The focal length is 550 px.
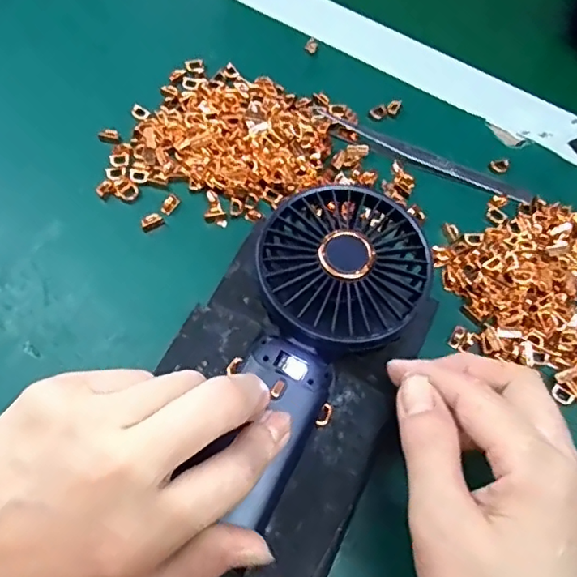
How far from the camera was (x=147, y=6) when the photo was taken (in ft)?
1.411

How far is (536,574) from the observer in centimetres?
18.5

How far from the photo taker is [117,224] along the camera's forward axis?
1.096ft

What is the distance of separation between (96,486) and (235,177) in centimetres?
21.7

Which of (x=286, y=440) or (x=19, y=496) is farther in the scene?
(x=286, y=440)

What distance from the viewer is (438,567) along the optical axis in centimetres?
19.6

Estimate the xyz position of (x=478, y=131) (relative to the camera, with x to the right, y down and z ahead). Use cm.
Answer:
(13.1, -10.8, 38.2)

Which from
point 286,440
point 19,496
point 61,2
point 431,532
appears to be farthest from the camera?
point 61,2

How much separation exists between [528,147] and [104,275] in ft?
0.953

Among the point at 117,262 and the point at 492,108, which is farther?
the point at 492,108

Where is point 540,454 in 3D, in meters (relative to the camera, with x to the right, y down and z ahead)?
(0.090, 0.059, 0.198)

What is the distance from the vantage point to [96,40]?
426 millimetres

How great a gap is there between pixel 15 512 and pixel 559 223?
325 mm

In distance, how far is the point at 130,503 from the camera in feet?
0.564

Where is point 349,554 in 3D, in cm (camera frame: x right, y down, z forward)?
(2.9, 12.7, 26.5)

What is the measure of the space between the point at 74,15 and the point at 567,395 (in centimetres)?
43.4

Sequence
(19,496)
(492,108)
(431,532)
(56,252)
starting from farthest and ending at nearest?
(492,108), (56,252), (431,532), (19,496)

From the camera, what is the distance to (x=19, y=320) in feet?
1.009

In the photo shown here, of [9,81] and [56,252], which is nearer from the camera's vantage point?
[56,252]

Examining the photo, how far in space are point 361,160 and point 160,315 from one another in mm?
161

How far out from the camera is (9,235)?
0.325 m

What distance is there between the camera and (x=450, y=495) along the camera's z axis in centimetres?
20.0

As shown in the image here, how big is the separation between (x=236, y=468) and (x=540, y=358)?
0.648 ft
